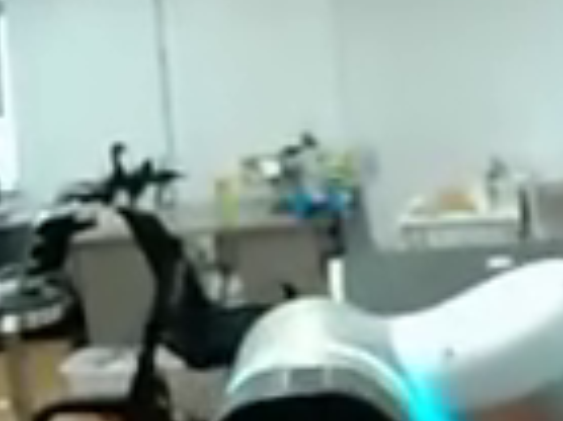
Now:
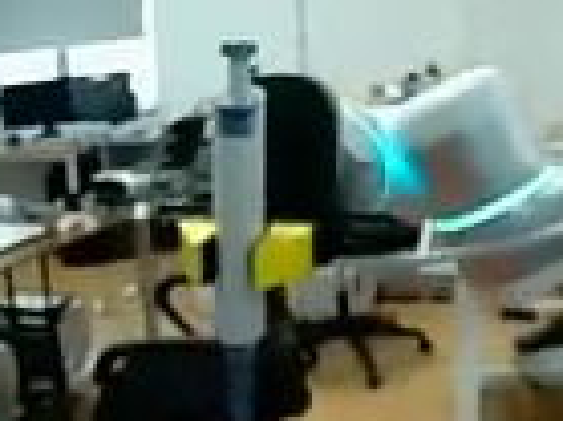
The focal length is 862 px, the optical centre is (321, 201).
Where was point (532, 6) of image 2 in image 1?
[408, 66]
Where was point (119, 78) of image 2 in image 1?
out of view
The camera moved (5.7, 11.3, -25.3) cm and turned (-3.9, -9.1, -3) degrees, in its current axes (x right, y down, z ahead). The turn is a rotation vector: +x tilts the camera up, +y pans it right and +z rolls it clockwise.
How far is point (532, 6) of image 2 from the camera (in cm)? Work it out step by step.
Same point in image 1: (408, 66)
Lens distortion: too large to triangulate
Depth: about 498.6 cm
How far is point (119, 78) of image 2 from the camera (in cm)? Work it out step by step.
Same point in image 1: out of view, so can't triangulate
Depth: about 574.8 cm
